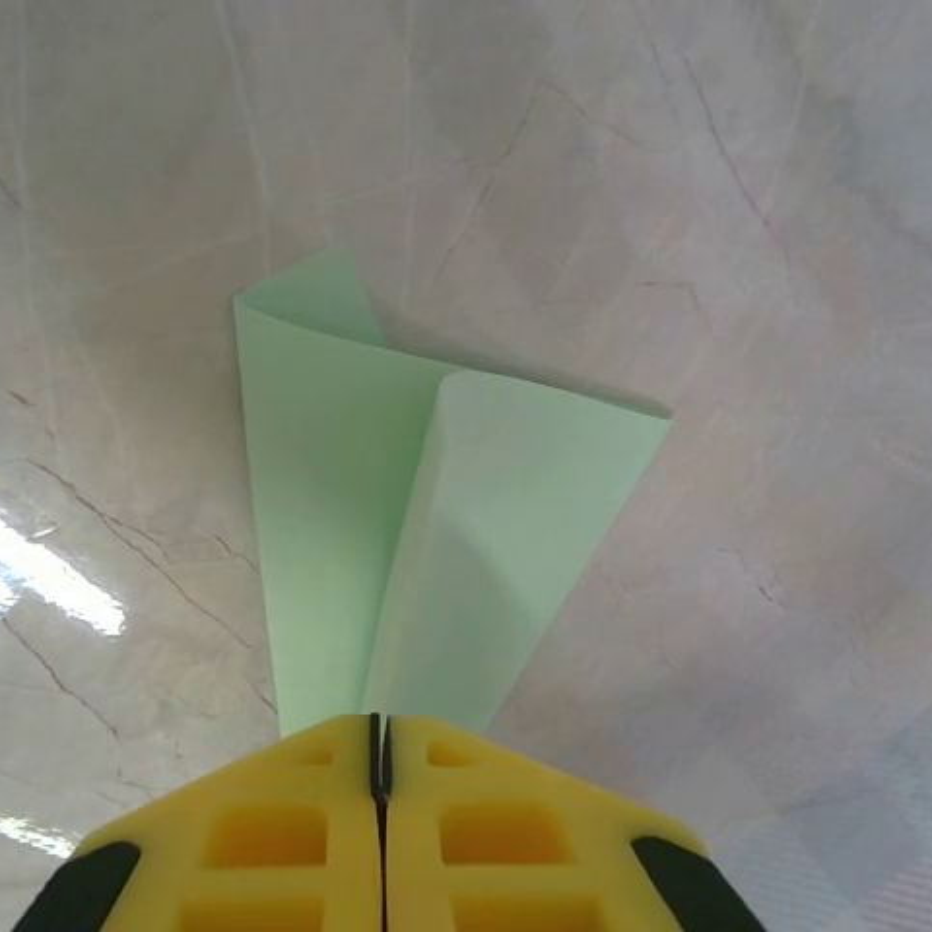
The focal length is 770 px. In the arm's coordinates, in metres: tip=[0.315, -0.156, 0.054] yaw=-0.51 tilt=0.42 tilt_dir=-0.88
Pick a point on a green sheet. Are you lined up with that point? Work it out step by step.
Green sheet: at (435, 499)
Going straight down, the gripper lands at: (290, 571)
Offset right in the image ~ 0.024 m
Offset up in the image ~ 0.008 m
Image right, in the arm's axes = (cos(yaw), sin(yaw)) = (cos(-0.51), sin(-0.51)) = (0.873, -0.488)
Image up, in the arm's axes = (-sin(yaw), cos(yaw)) = (0.488, 0.873)
Move = offset right * image right + offset up * image up = 0.024 * (0.873, -0.488) + 0.008 * (0.488, 0.873) = (0.025, -0.005) m
Target = tip + move = (0.315, -0.156) + (0.025, -0.005) = (0.340, -0.161) m
Distance to move = sqrt(0.025**2 + (-0.005)**2) = 0.025 m
Lined up (within 0.02 m)? 0.025 >= 0.02, so no
